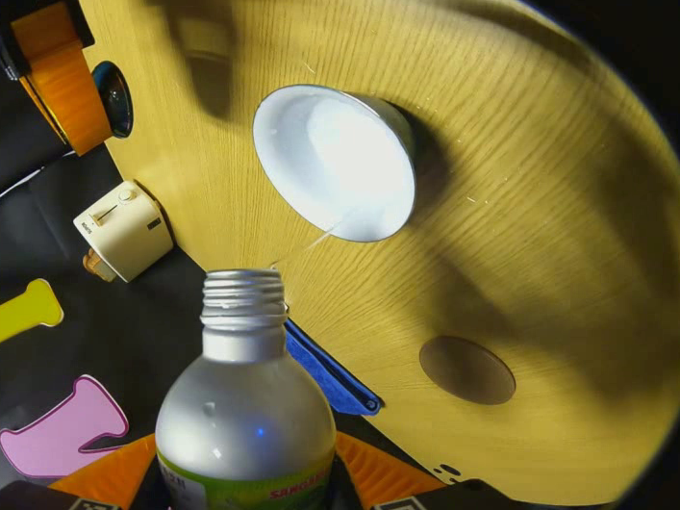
Question: What's the depth of the point at <224, 423> in this frame?
A. 0.3 inches
B. 2.7 inches
C. 1.2 inches
D. 0.6 inches
Answer: B.

Question: What's the depth of the point at <29, 384> in this frame?
A. 11.2 inches
B. 7.4 inches
C. 4.8 inches
Answer: A.

Question: What's the depth of the point at <155, 264> in this frame?
A. 63.5 inches
B. 20.1 inches
C. 35.7 inches
Answer: B.

Question: What's the depth of the point at <28, 151> in this frame?
A. 9.3 inches
B. 18.6 inches
C. 13.2 inches
D. 26.3 inches
Answer: C.

Question: What's the depth of the point at <2, 394> in this frame?
A. 30.6 inches
B. 9.3 inches
C. 16.9 inches
Answer: B.

Question: What's the depth of the point at <237, 378> in this frame?
A. 5.1 inches
B. 3.1 inches
Answer: B.

Question: Find the distance between the point at <212, 448> and the camera.
A. 9.8 inches
B. 4.9 inches
C. 1.3 inches
D. 2.5 inches
Answer: D.

